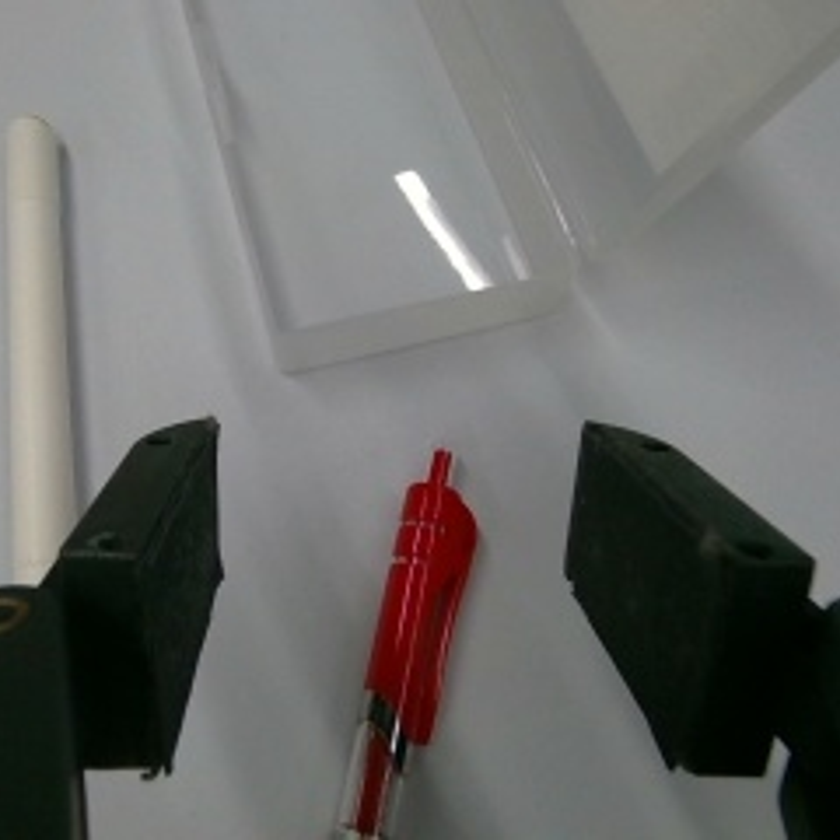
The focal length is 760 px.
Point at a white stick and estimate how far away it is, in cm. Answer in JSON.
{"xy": [47, 512], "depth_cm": 15.9}
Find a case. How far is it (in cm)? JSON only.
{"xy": [463, 138], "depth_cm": 20.5}
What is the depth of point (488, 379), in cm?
17.8
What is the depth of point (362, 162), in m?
0.202
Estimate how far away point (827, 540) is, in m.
0.163
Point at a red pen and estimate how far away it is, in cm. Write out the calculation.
Location: (432, 544)
Edge pixels: (377, 641), (445, 655)
Apparent size = √((445 − 377)² + (655 − 641)²) = 69 px
True size ≈ 1.4 cm
Distance = focal length × true size ÷ apparent size = 760 × 1.4 ÷ 69 = 15.4 cm
